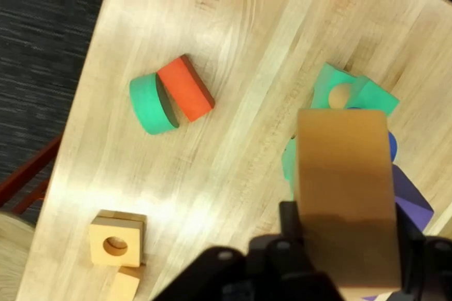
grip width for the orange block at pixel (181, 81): 1.7 in
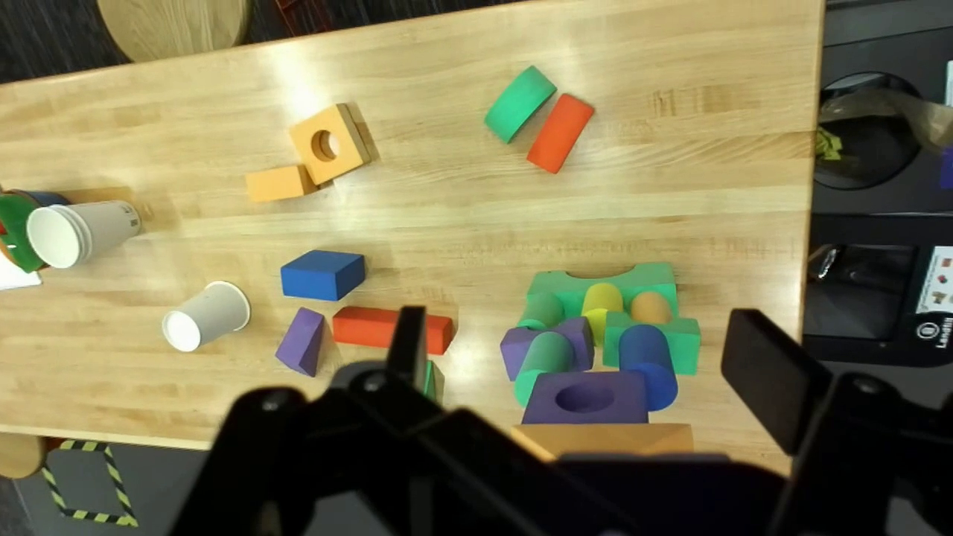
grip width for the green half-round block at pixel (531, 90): 1.5 in
